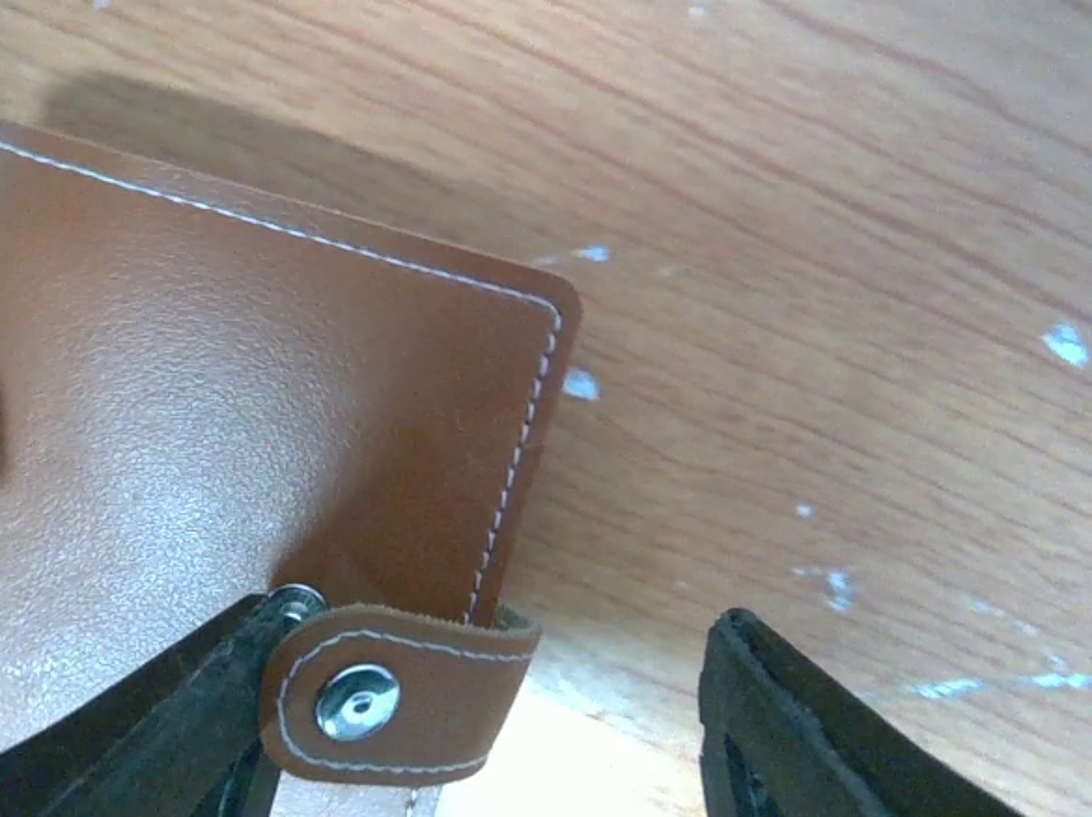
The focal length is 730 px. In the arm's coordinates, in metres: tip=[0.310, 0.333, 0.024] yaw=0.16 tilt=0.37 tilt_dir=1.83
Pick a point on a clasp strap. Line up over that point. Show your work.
Clasp strap: at (392, 687)
Going straight down, the gripper lands at: (505, 633)
Offset right in the image ≈ -0.012 m
Offset up in the image ≈ 0.002 m
Image right, in the arm's axes = (cos(yaw), sin(yaw)) = (cos(0.16), sin(0.16)) = (0.987, 0.159)
Image up, in the arm's axes = (-sin(yaw), cos(yaw)) = (-0.159, 0.987)
Move = offset right × image right + offset up × image up = -0.012 × (0.987, 0.159) + 0.002 × (-0.159, 0.987) = (-0.012, 0.000) m
New position = tip + move = (0.310, 0.333) + (-0.012, 0.000) = (0.298, 0.333) m
Length of the move = √((-0.012)² + 0.000²) = 0.012 m
Lined up before moving (within 0.02 m)? 0.012 < 0.02, so yes
